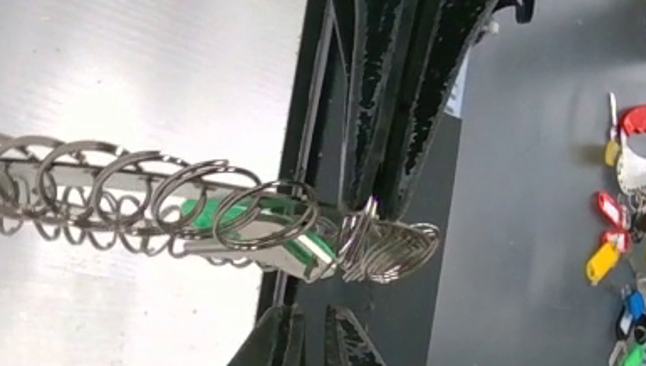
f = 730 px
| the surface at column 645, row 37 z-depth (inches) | 29.5 |
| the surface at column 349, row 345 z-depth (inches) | 4.6 |
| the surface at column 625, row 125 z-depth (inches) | 27.8 |
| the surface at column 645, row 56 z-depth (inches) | 29.5 |
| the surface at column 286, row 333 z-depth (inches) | 4.9 |
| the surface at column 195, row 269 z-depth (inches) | 15.4 |
